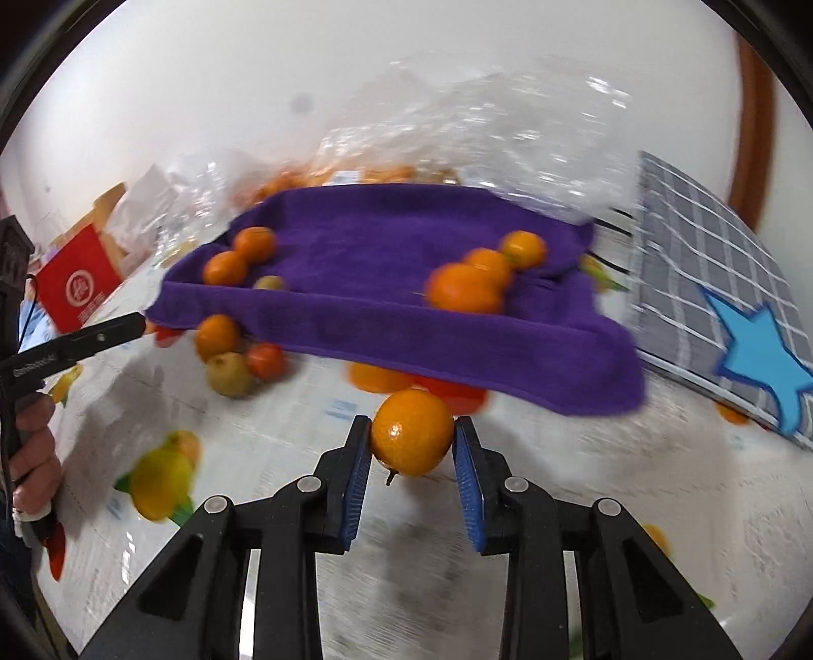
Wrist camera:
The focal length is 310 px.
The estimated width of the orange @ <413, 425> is 2.9cm.
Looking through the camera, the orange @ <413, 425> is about 10.5cm away.
